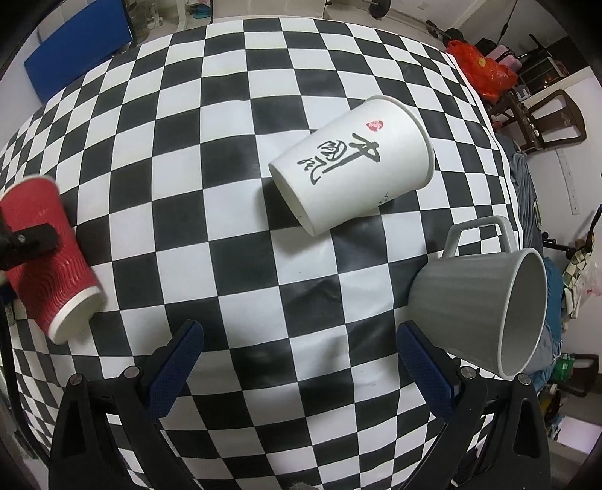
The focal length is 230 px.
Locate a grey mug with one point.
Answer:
(485, 305)

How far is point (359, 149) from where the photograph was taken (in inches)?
4.40

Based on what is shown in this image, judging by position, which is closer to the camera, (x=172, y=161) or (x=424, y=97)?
(x=172, y=161)

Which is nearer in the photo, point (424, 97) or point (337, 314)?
point (337, 314)

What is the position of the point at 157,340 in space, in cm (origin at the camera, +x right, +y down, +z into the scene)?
(-10.9, 6.5, 14.7)

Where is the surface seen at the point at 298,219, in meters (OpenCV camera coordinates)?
(0.000, -0.025, 0.159)

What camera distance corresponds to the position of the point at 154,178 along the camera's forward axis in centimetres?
15.0

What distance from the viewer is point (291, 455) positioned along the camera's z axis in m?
0.16

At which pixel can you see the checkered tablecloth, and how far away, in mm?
[225,158], 160 mm

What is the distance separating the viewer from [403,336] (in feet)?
0.33

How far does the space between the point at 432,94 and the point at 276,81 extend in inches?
7.65

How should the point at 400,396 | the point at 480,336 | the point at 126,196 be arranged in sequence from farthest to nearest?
the point at 400,396 > the point at 126,196 > the point at 480,336

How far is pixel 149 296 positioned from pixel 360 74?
0.937 feet

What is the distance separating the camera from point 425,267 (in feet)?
0.58

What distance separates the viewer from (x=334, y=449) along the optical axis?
0.17 metres

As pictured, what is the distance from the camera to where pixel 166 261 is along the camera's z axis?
15.1 centimetres

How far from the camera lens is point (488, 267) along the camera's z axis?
0.352 ft

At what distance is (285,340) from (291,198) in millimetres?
101

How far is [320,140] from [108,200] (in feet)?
0.57
